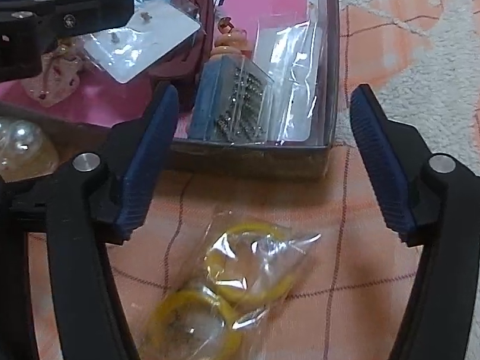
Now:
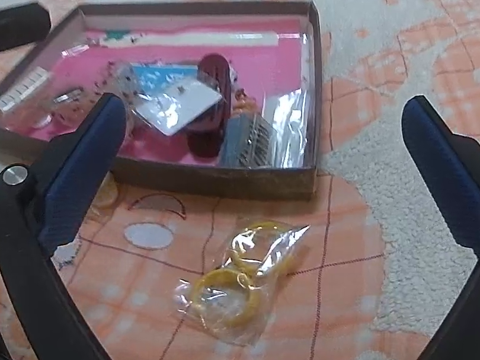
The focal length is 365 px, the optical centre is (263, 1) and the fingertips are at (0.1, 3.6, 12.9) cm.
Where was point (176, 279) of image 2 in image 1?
[129, 294]
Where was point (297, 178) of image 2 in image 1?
[302, 160]
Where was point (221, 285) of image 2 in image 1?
[190, 311]
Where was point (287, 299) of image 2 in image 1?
[282, 333]
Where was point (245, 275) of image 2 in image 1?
[223, 303]
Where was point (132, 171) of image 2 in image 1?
[71, 136]
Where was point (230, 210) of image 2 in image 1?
[205, 196]
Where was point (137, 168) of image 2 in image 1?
[75, 133]
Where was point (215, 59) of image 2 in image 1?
out of view
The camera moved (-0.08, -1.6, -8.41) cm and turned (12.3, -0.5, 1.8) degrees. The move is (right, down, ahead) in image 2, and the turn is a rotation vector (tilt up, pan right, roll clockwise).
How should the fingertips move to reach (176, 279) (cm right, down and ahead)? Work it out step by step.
Same point in image 1: (129, 294)
Lens distortion: too large to triangulate
Depth ≈ 16.7 cm
Right of the camera ≈ -5.3 cm
Down from the camera ≈ 16.7 cm
From the fingertips = (right, down, depth) - fingertips = (-5.3, 16.7, 16.7) - (0.1, 3.6, 12.9) = (-5.4, 13.1, 3.8) cm
Is that point where the fingertips would close? no
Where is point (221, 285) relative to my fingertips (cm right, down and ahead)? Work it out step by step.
Same point in image 1: (190, 311)
Lens distortion: too large to triangulate
Depth ≈ 15.8 cm
Right of the camera ≈ -2.4 cm
Down from the camera ≈ 16.0 cm
From the fingertips = (right, down, depth) - fingertips = (-2.4, 16.0, 15.8) - (0.1, 3.6, 12.9) = (-2.5, 12.4, 2.9) cm
Is that point where the fingertips would close? no
